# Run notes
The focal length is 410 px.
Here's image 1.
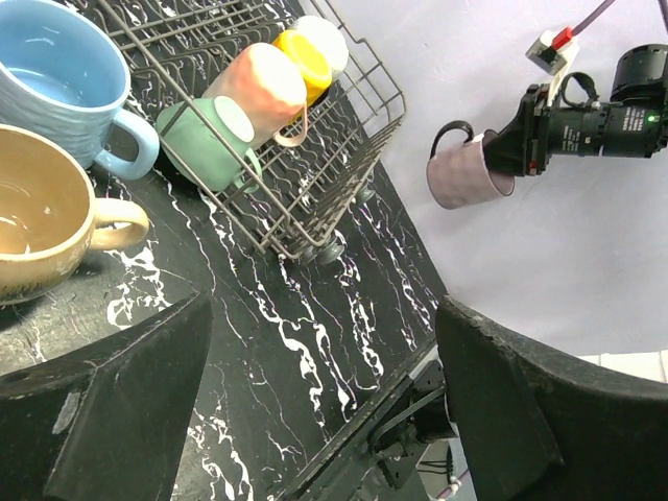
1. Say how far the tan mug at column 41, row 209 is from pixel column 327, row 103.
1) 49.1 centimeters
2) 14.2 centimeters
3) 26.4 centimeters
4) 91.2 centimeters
1
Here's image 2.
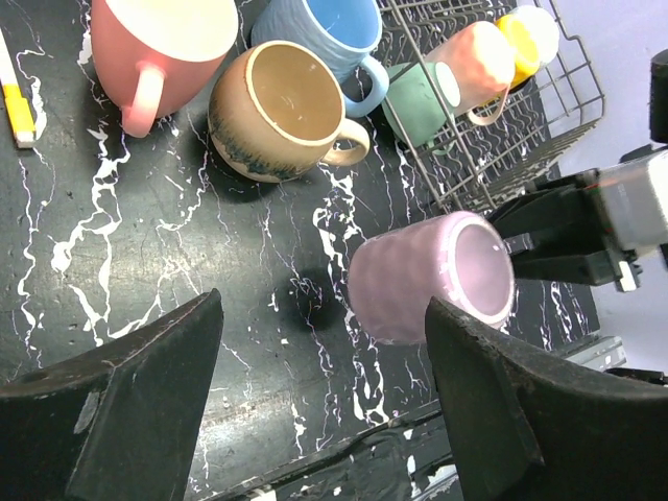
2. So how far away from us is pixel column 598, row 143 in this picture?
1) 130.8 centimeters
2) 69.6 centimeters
2
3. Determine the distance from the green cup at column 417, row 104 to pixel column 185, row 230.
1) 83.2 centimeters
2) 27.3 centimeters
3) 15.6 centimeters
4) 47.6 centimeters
2
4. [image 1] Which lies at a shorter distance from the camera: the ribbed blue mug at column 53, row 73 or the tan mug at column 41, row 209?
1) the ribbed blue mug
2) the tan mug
2
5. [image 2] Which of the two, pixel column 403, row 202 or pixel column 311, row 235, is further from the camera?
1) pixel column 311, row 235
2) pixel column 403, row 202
2
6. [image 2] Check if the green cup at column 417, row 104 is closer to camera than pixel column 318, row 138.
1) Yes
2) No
2
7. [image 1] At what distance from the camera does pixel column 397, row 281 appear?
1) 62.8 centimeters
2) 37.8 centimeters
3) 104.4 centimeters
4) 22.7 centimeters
1
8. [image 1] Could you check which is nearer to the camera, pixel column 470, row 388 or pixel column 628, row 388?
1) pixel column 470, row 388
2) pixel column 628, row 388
2
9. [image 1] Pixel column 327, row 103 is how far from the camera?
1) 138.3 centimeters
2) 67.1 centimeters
2
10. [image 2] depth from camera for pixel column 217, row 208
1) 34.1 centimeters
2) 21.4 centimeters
1
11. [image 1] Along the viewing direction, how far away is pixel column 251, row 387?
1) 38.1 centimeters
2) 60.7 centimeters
1
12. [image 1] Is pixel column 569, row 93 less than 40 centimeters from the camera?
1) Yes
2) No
2
